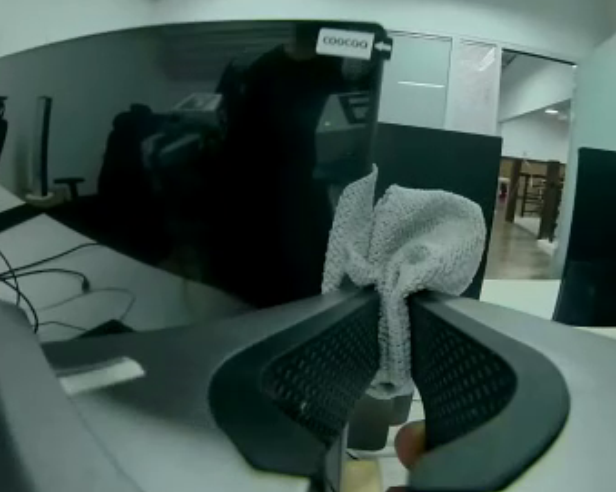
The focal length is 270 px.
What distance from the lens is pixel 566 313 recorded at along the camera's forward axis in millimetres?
399

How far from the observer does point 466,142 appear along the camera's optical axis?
38.6 cm

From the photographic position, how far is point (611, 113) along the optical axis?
112.5cm

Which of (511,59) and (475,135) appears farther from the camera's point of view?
(511,59)

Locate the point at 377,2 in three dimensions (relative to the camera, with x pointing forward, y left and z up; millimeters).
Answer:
(1896, -521, 2294)

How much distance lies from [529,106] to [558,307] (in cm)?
253.1

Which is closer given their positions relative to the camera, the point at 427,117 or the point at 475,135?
the point at 475,135

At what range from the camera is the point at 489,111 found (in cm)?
192.4

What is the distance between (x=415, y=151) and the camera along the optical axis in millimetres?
419

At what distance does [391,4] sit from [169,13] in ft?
9.010

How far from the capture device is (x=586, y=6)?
43.33 inches

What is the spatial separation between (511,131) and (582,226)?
2.632 meters

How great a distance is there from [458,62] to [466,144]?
92.52 inches

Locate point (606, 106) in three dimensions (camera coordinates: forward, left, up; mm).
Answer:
(1163, -2382, 980)

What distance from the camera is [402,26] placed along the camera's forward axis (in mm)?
1905

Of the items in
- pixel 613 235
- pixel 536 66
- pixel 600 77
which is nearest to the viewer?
pixel 613 235

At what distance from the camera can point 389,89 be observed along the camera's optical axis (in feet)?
7.091

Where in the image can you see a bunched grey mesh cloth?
(407, 235)
